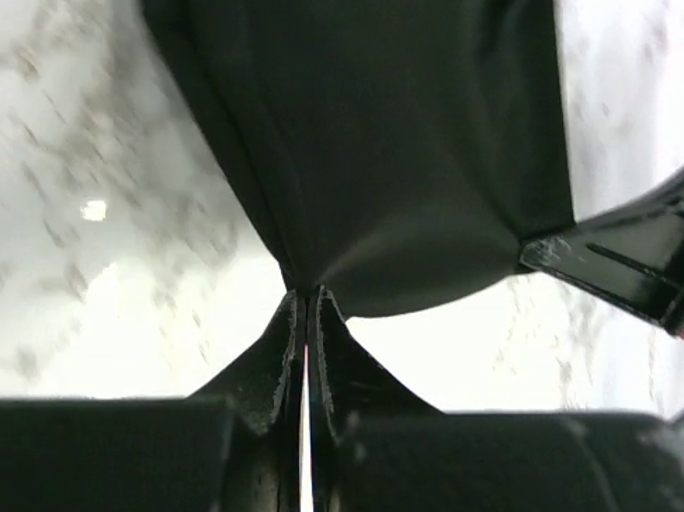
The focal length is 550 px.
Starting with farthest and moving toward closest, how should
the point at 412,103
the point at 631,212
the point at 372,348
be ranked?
the point at 631,212
the point at 372,348
the point at 412,103

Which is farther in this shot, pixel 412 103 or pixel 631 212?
pixel 631 212

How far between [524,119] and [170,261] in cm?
21.5

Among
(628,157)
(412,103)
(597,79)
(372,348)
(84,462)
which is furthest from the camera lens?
(628,157)

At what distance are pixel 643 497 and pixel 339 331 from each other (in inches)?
3.26

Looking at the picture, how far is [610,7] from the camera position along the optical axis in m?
0.384

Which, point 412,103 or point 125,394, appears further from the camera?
point 412,103

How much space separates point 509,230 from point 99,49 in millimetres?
231

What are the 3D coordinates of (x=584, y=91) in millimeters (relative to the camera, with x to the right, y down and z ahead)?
(165, -112, 377)

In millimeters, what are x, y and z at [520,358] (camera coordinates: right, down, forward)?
(118, 68, 374)

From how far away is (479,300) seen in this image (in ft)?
1.089

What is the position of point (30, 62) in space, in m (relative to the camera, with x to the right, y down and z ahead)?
(-0.093, -0.058, 0.156)

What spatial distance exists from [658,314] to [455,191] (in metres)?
0.128

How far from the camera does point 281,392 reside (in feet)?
0.270

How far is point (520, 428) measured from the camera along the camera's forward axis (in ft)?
0.111

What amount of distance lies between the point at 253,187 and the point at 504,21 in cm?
18.0

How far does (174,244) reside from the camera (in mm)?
197

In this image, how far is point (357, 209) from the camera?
0.739ft

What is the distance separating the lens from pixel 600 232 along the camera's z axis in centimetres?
30.8

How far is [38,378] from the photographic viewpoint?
0.172m

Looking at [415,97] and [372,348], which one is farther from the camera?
[372,348]

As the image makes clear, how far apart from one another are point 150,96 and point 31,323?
8.4 centimetres

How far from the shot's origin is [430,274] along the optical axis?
27.1 centimetres
